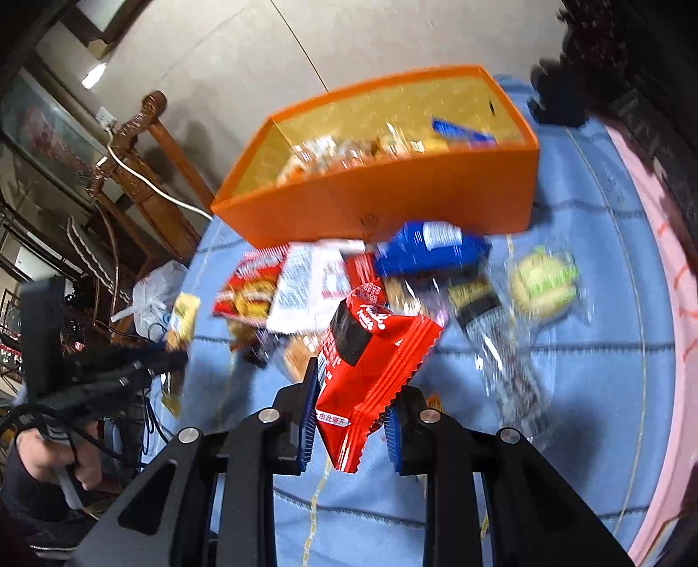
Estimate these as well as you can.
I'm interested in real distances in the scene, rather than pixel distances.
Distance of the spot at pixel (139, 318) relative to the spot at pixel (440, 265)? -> The real-world distance between the spot at pixel (440, 265) and the spot at pixel (139, 318) is approximately 88.4 cm.
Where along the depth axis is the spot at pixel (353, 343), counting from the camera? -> From the lens, the spot at pixel (353, 343) is about 8.6 cm away.
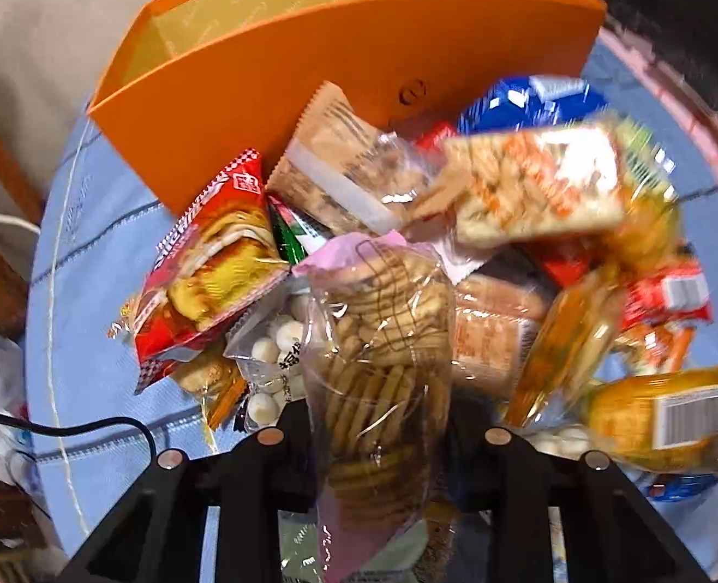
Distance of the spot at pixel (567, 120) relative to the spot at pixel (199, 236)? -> The real-world distance between the spot at pixel (199, 236) and the spot at pixel (567, 120) is approximately 19.1 cm.
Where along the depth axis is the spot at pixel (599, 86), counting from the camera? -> From the lens, the spot at pixel (599, 86) is about 24.3 cm away.
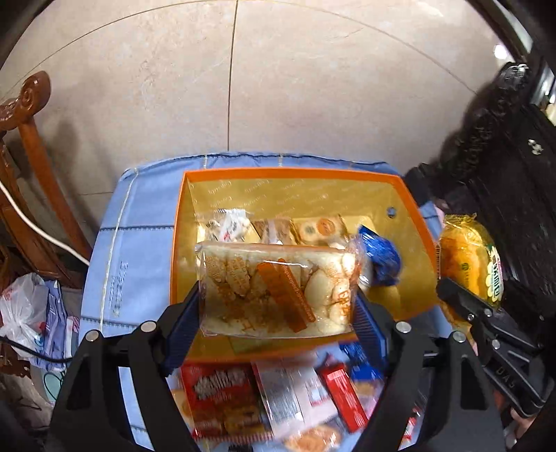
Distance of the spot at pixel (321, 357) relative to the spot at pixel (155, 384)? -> The real-world distance between the spot at pixel (155, 384) and the spot at pixel (321, 357) is approximately 23.7 cm.
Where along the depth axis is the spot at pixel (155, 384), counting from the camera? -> From the lens, the spot at pixel (155, 384) is about 4.3 cm away.
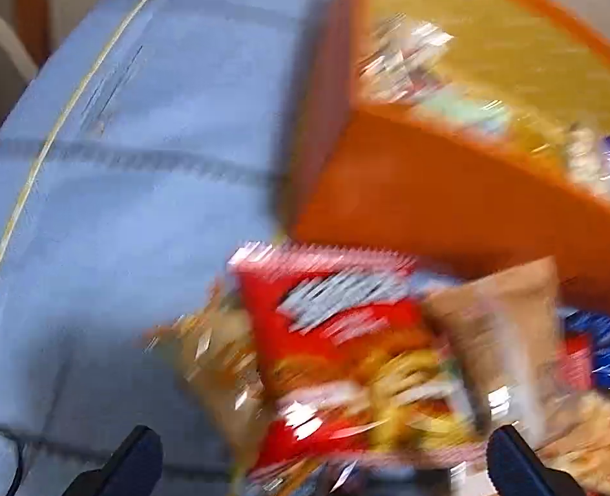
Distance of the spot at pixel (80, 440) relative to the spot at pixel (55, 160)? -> The real-world distance between the spot at pixel (55, 160) and the spot at pixel (80, 440) is approximately 15.9 cm.
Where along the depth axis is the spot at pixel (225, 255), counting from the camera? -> From the lens, the spot at pixel (225, 255) is about 20.3 cm away.
